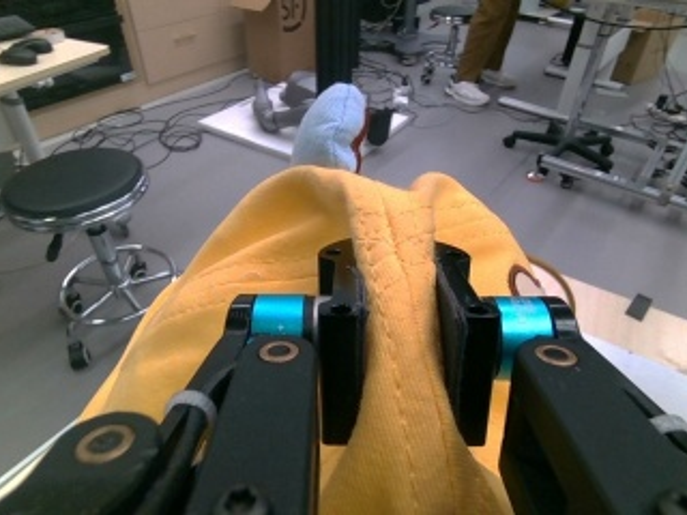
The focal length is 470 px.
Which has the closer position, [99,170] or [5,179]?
[99,170]

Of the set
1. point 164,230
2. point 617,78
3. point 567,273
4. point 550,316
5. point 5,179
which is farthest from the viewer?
point 617,78

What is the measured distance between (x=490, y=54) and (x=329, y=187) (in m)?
3.080

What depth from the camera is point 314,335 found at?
80mm

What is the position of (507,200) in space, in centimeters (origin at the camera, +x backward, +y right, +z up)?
(-192.7, 68.0, 23.6)

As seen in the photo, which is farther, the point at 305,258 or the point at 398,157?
the point at 398,157

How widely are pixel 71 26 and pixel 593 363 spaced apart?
2737 mm

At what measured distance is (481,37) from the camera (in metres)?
2.577

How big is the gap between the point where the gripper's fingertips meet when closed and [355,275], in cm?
2.1

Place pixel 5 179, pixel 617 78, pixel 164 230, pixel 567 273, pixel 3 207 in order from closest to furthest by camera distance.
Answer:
pixel 3 207
pixel 567 273
pixel 164 230
pixel 5 179
pixel 617 78

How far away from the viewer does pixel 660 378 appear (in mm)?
505

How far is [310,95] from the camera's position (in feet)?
7.160

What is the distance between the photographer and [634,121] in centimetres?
258.3

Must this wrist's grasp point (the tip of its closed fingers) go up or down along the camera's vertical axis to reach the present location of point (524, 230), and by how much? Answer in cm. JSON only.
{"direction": "up", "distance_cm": 11.0}

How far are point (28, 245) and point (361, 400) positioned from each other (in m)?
1.928

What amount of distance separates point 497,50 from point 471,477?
318.8cm

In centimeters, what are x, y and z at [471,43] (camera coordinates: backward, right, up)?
(-262.2, 72.2, 120.9)

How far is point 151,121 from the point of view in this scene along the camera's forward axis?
2462mm

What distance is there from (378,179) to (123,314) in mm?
1169

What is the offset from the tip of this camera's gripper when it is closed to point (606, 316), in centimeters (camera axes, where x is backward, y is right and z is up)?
(-47.7, 32.6, -6.8)

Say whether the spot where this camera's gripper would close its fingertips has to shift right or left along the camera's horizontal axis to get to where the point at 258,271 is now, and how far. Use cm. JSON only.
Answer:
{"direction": "left", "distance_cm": 3.8}

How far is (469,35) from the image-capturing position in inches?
102.52

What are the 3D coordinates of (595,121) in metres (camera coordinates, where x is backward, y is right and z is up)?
(-2.323, 1.268, 0.686)

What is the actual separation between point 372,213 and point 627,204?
217.0 centimetres

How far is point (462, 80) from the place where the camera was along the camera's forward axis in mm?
2787

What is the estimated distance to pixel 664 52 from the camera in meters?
3.134
